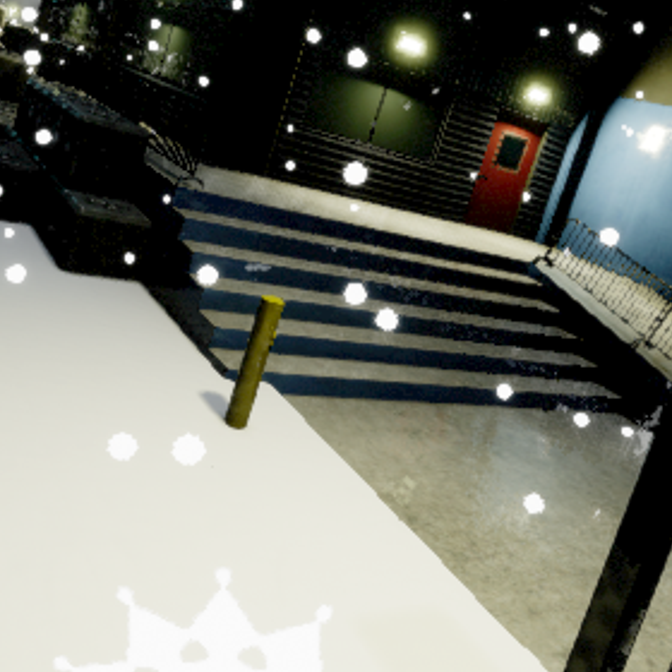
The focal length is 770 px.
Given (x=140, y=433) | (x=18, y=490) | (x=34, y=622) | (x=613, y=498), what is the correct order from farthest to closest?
(x=613, y=498), (x=140, y=433), (x=18, y=490), (x=34, y=622)

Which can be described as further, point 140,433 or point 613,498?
point 613,498

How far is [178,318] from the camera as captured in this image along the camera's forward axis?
8794 mm

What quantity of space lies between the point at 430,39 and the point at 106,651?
11972mm

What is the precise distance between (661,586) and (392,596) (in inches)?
114

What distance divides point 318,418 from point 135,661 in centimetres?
749

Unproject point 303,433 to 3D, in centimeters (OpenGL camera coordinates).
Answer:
(-29, -82, -717)

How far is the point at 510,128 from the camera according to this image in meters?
15.3

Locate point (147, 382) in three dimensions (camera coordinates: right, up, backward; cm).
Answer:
(-170, -37, -712)

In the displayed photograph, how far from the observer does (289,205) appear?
1066 centimetres

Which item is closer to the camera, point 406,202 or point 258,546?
point 258,546

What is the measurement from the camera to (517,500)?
7.58 m

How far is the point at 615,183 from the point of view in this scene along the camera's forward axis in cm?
1578

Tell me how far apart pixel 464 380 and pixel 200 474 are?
4735 millimetres

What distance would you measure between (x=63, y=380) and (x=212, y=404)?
1.31m

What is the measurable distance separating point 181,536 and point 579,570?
3413 millimetres

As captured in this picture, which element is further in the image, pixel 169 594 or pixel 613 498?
pixel 613 498

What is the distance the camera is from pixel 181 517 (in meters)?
5.33

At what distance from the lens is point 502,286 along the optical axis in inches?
480

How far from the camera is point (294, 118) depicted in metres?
12.7

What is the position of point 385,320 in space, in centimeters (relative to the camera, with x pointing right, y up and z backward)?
(37, 15, -572)

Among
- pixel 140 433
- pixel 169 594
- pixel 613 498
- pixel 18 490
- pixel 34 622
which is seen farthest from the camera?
pixel 613 498

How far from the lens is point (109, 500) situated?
526 cm
